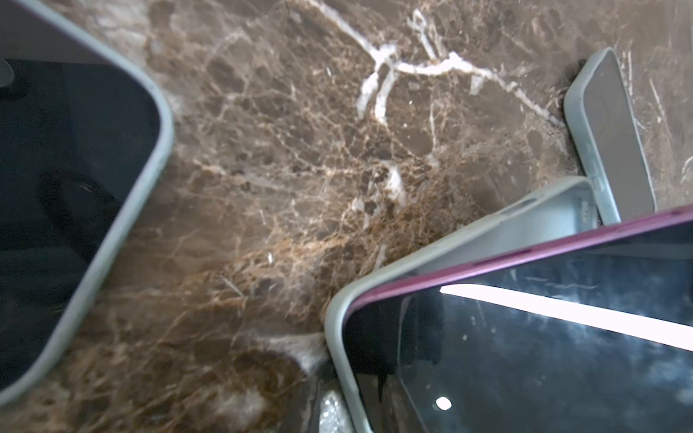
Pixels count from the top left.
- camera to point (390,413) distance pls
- 3.0 inches.
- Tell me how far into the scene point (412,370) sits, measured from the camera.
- 3.6 inches.
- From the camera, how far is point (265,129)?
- 3.7 inches.
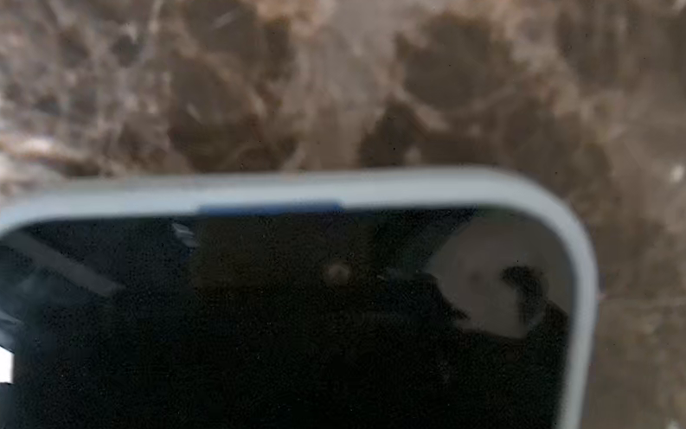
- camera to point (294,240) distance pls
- 2.5 inches.
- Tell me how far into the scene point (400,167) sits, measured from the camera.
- 3.0 inches.
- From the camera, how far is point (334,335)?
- 2.7 inches.
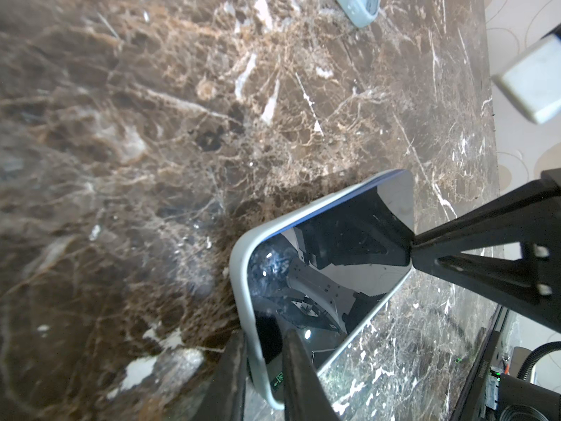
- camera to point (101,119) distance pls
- 2.7 inches.
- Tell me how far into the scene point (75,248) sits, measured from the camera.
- 2.5 inches.
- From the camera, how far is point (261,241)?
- 3.6 inches.
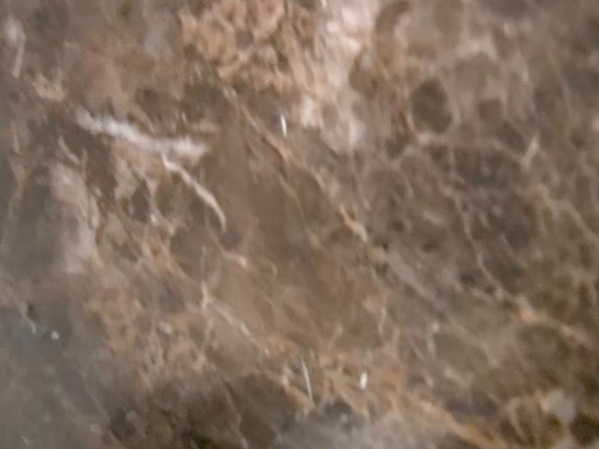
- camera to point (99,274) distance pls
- 5.4 inches.
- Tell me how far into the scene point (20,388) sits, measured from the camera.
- 5.9 inches.
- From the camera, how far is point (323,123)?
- 4.2 inches.
